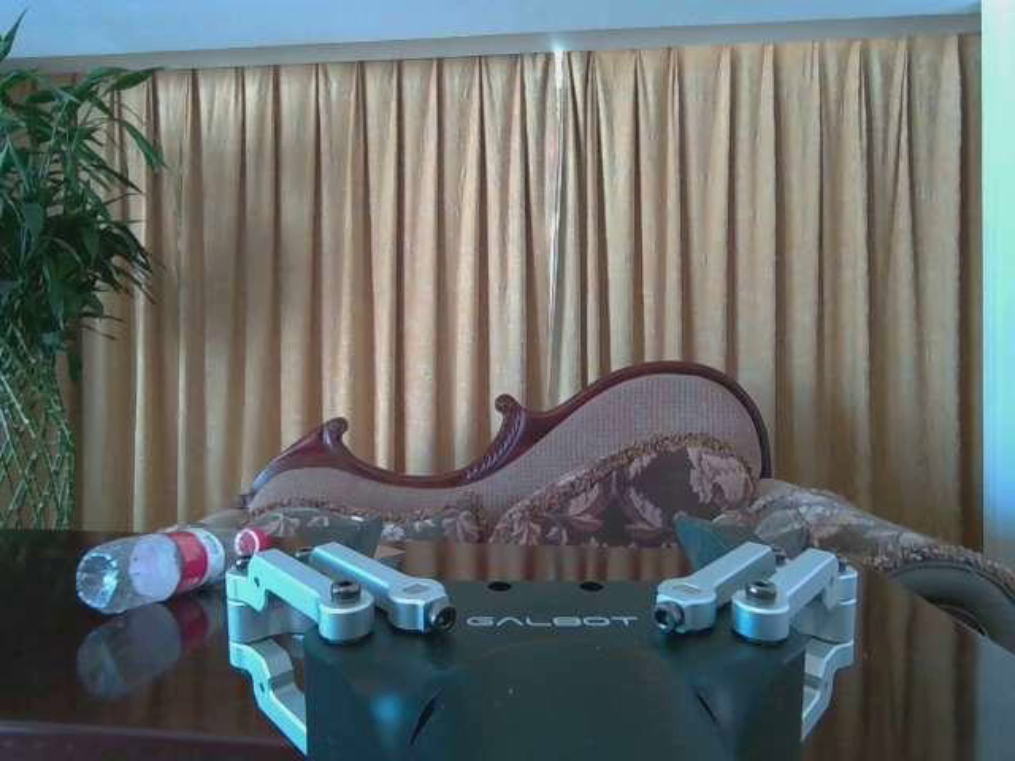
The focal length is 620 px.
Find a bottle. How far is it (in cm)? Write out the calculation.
Position in the image: (129, 571)
Edges: (149, 535), (166, 598)
Span in pixels = sqrt((166 - 149)^2 + (598 - 535)^2) = 65 px
Real span ≈ 6.0 cm
Depth = focal length * real span / span in pixels = 620 * 6.0 / 65 = 57.2 cm
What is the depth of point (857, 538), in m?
1.176
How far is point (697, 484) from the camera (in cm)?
163.1
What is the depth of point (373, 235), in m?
2.568
